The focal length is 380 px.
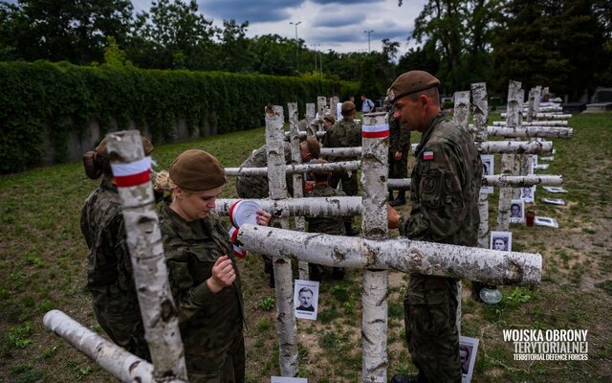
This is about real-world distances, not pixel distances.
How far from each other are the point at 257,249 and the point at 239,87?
2415 centimetres

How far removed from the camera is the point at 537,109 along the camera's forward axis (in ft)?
40.5

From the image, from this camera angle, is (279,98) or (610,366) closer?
(610,366)

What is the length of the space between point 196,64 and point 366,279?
149 ft

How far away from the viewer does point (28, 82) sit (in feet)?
45.1

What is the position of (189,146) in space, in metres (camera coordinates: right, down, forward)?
(-5.90, -2.31, 19.36)

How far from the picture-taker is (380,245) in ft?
7.19

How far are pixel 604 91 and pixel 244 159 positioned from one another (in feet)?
110

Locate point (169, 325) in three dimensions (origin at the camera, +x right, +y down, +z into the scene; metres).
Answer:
(-0.51, 0.50, 1.42)

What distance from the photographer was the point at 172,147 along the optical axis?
18.7 meters

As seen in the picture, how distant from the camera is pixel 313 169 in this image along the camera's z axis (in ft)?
16.8

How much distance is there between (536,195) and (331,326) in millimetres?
6973

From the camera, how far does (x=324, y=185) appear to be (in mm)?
5621

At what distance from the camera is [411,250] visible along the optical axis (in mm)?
2127

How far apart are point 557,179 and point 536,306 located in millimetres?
1630

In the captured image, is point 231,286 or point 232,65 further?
point 232,65

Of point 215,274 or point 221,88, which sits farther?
point 221,88

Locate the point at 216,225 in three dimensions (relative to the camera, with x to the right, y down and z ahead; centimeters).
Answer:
(-59, 22, 251)

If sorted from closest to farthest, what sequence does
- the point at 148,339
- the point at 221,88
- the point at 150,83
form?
the point at 148,339 → the point at 150,83 → the point at 221,88

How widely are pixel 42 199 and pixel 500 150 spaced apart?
10573 millimetres

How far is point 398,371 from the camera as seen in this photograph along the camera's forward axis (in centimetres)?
373

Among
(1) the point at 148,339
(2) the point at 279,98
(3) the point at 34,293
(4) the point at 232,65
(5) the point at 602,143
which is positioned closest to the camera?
(1) the point at 148,339

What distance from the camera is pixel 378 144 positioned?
7.09 ft
